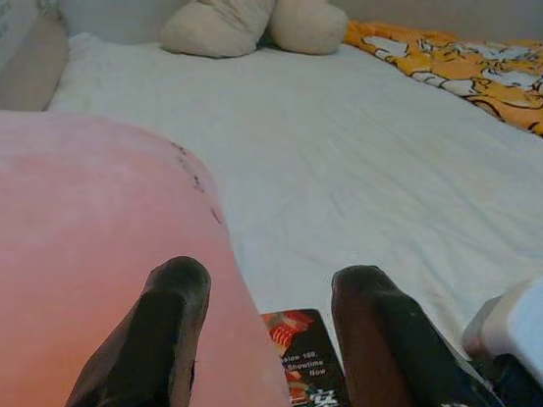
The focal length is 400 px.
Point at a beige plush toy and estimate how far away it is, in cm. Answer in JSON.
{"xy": [212, 28], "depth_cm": 90.2}
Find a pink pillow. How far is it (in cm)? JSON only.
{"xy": [51, 213], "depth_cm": 15.9}
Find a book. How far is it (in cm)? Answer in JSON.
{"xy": [319, 399], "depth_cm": 24.5}
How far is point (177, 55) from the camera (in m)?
0.888
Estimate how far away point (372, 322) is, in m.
0.077
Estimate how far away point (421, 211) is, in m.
0.454
